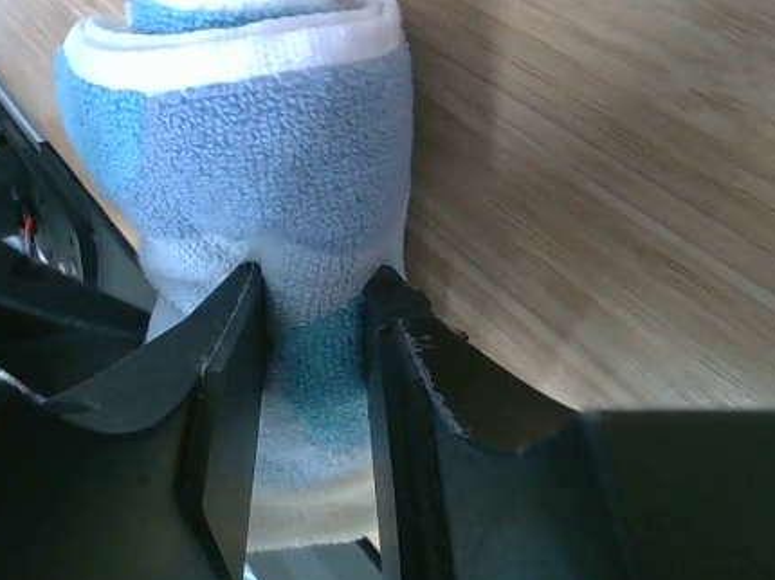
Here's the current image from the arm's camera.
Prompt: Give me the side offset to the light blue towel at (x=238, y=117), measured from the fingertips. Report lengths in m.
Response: That's 0.012 meters left.

